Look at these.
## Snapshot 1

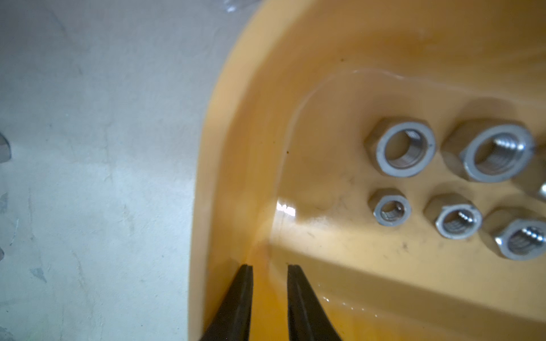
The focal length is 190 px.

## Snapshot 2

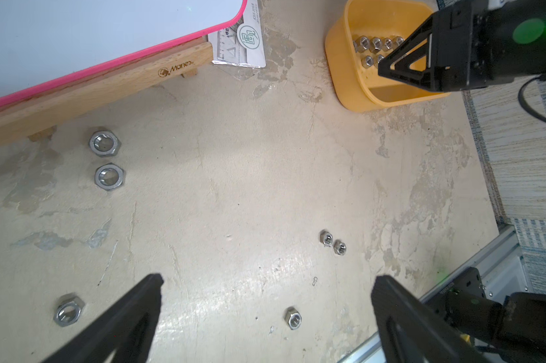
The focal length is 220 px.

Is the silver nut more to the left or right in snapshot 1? right
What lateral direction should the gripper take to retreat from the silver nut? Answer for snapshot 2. right
